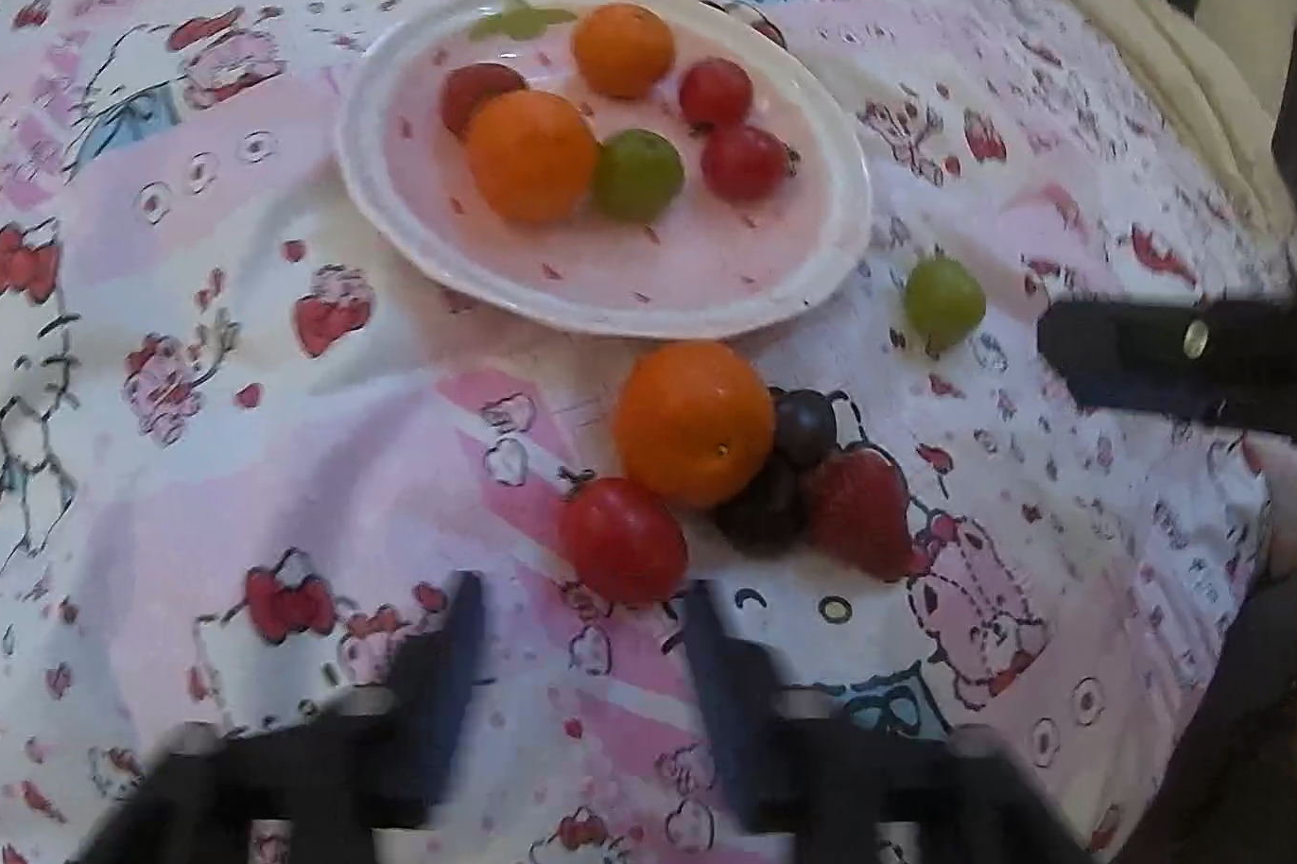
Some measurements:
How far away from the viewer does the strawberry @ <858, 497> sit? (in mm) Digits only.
142

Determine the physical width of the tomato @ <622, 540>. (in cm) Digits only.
3

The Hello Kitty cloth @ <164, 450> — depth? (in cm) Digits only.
14

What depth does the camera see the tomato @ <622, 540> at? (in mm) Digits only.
137

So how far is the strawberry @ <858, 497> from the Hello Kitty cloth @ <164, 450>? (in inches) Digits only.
8

